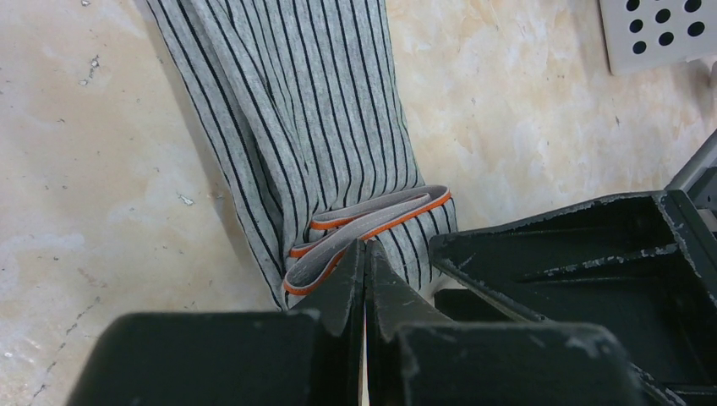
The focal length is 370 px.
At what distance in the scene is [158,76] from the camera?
0.13 m

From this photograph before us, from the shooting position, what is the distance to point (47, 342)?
0.377 feet

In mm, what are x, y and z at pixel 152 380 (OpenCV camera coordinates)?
(-19, 16, 32)

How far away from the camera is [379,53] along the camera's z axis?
16.9 centimetres

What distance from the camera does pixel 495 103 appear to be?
217 millimetres

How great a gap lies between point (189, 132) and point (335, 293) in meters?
0.09

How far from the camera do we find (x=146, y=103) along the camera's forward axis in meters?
0.13

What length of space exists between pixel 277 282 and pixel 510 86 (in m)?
0.18

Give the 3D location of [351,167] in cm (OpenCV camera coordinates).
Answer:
(-0.6, -1.5, 15.9)

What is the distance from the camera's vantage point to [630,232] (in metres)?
0.13

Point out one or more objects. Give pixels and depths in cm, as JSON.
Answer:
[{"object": "white perforated basket", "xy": [659, 30], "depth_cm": 24.4}]

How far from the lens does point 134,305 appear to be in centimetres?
12.7

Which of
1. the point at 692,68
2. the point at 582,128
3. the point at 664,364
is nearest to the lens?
the point at 664,364

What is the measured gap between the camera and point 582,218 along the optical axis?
0.446ft

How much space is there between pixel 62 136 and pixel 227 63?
0.06 metres

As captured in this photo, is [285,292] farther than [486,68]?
No

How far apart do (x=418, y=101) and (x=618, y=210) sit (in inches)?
4.02
